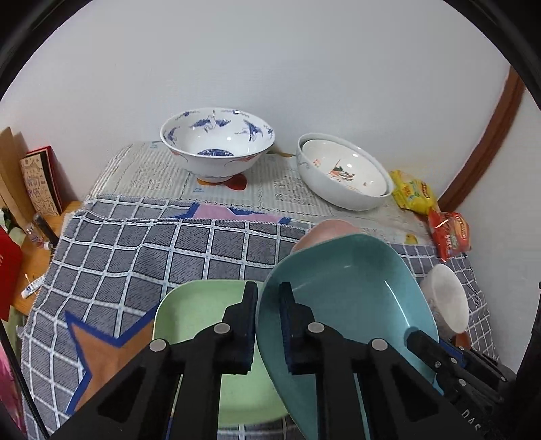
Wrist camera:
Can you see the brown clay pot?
No.
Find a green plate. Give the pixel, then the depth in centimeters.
(196,318), 19.3cm
